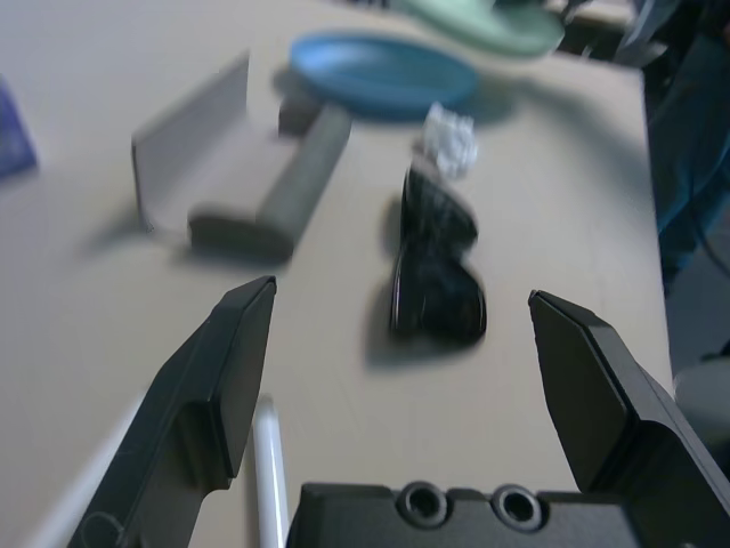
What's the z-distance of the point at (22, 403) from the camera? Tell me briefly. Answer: 17.2 centimeters.
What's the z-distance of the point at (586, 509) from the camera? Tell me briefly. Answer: 5.9 centimeters.
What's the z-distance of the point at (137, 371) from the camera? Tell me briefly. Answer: 18.9 centimeters.
